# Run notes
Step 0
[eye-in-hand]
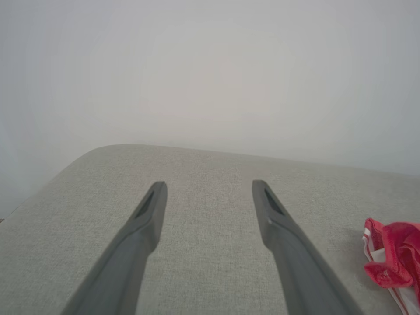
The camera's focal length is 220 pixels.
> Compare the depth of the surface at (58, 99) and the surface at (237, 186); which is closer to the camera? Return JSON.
{"value": "surface at (237, 186)"}
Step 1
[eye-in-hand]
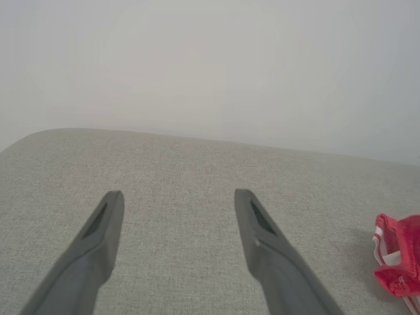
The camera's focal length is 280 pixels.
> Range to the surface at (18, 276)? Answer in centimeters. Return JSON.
{"value_cm": 21.3}
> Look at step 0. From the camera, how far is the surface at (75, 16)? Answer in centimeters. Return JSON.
{"value_cm": 46.6}
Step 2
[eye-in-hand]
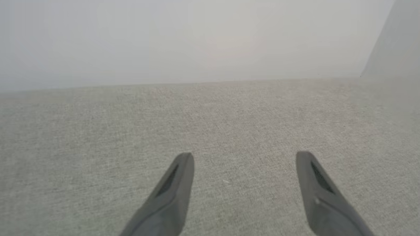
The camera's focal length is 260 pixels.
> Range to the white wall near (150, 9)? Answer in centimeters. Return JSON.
{"value_cm": 39.4}
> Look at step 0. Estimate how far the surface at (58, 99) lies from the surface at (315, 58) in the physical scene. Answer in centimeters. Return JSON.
{"value_cm": 67.5}
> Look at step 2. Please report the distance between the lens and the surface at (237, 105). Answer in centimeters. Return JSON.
{"value_cm": 26.0}
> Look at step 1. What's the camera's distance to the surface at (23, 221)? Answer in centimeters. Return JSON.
{"value_cm": 26.3}
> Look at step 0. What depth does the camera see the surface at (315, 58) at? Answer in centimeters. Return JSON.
{"value_cm": 51.0}
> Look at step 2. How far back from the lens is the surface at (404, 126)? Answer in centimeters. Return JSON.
{"value_cm": 23.5}
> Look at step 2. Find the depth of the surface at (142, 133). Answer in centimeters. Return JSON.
{"value_cm": 22.7}
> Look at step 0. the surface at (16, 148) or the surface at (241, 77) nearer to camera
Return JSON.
{"value": "surface at (241, 77)"}
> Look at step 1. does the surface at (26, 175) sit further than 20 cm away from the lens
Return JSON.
{"value": true}
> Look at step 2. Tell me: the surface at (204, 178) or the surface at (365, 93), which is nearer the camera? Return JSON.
{"value": "surface at (204, 178)"}
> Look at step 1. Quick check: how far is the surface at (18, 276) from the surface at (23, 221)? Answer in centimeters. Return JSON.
{"value_cm": 6.7}
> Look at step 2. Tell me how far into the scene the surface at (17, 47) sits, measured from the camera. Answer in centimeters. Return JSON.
{"value_cm": 36.8}
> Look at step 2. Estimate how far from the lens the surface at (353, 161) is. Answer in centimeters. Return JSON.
{"value_cm": 19.4}
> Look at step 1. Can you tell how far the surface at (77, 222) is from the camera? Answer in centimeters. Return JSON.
{"value_cm": 27.0}
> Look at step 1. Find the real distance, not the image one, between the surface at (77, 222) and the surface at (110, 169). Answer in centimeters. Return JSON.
{"value_cm": 10.3}
